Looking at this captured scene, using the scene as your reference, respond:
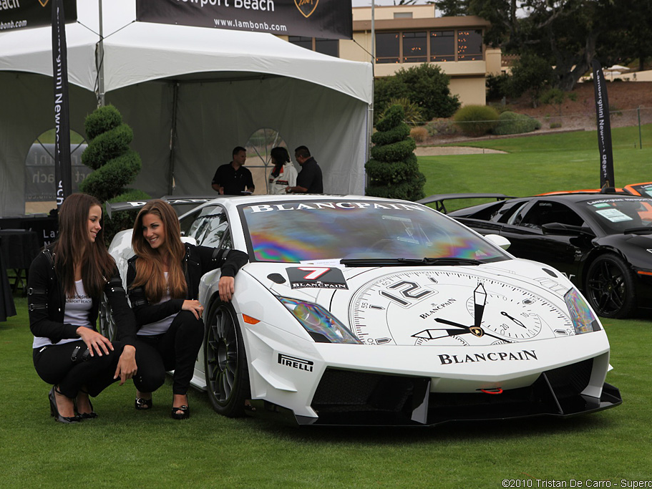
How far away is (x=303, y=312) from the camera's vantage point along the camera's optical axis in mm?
3968

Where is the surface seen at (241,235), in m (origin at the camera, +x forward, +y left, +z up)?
(4.77, 0.49, 0.05)

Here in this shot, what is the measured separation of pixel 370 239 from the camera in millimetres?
4877

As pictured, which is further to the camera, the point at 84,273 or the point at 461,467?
the point at 84,273

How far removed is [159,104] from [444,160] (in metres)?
14.9

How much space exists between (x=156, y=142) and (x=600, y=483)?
16213 mm

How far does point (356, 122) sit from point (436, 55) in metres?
42.8

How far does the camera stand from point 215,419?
436 cm

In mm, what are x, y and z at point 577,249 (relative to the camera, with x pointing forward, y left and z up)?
(8566, -2614, -52)

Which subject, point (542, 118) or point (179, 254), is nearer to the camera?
point (179, 254)

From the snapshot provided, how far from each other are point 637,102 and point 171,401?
50.7 metres

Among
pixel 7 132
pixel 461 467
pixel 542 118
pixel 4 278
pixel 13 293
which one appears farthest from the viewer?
pixel 542 118

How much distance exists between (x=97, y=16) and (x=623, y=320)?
32.2ft

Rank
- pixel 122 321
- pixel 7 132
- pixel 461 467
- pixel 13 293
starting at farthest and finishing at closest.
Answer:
pixel 7 132 > pixel 13 293 > pixel 122 321 > pixel 461 467

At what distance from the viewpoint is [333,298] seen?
403 centimetres

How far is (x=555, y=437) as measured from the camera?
3928 mm

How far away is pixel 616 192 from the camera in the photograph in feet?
33.3

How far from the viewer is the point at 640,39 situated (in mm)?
54436

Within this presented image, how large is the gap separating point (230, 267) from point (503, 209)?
614cm

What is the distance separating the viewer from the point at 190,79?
17.7 metres

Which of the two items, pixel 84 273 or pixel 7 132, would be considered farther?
pixel 7 132

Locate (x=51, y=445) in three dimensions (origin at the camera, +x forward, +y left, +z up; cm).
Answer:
(386, 129, -94)

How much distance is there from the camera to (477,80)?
54983 millimetres
